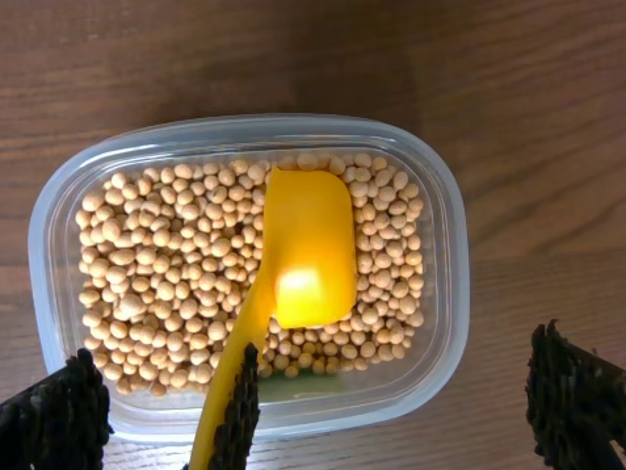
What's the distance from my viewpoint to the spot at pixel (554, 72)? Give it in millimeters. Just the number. 225
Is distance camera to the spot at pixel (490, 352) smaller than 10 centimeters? no
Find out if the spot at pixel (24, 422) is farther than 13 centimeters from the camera no
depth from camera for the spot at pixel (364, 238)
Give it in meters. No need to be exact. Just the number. 0.17
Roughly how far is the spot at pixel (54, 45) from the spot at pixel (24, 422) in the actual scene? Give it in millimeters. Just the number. 199
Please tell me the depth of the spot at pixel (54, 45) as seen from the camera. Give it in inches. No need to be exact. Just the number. 8
